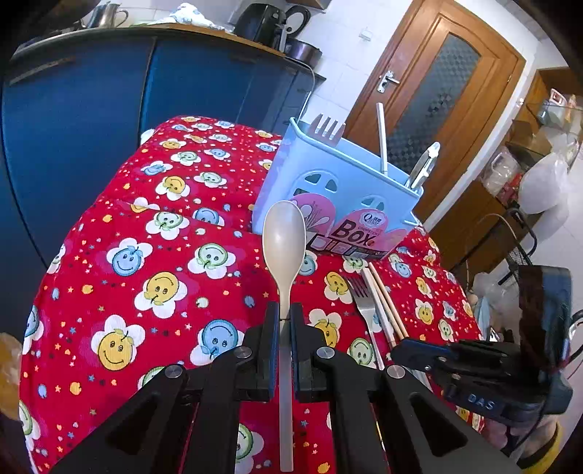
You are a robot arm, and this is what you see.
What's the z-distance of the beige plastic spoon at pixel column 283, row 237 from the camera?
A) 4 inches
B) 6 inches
B) 6 inches
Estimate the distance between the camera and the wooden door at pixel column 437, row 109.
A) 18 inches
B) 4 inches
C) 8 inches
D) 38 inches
D) 38 inches
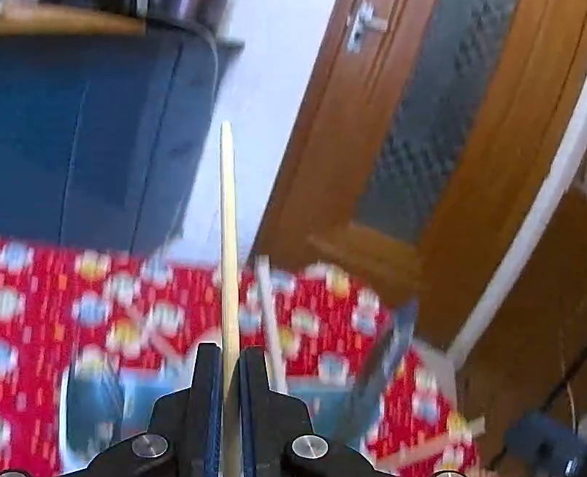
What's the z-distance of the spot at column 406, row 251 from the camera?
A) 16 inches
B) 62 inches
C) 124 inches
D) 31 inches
B) 62 inches
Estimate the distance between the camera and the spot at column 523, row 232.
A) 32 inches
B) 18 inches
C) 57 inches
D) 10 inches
C) 57 inches
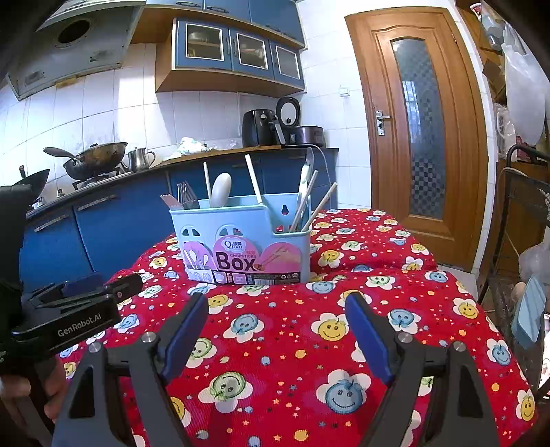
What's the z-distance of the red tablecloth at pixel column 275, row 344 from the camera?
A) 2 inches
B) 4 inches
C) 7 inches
C) 7 inches
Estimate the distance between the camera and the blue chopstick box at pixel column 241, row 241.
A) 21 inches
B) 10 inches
B) 10 inches
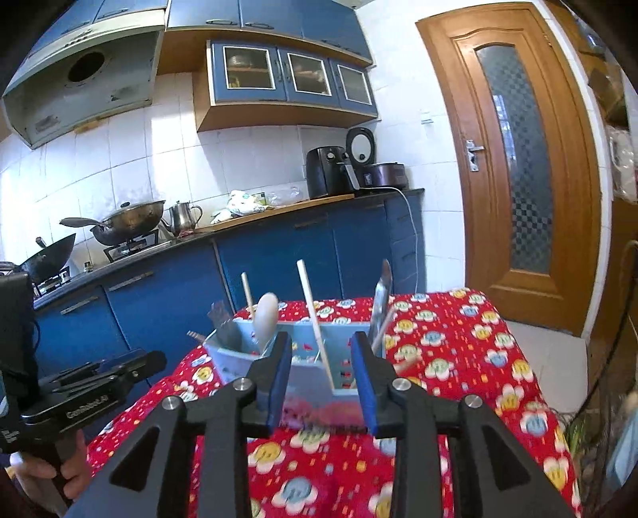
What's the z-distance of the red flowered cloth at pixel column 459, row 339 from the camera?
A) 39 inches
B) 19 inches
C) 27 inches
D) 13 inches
D) 13 inches
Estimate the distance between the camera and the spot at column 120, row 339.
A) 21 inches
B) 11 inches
A) 21 inches
